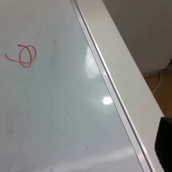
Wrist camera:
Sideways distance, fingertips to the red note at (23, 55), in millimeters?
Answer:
Should be 85 mm to the left.
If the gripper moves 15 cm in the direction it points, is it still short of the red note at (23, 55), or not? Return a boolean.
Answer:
true
